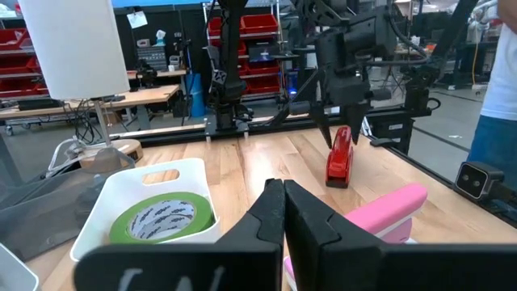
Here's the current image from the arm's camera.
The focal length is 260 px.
Input: If the gripper shifted slightly left, as seen from its camera, would its distance to the stapler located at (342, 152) become smaller or larger?
Output: Larger
Input: If the robot shifts sideways to the camera's right, does it go toward or away from the stapler?
Output: Toward
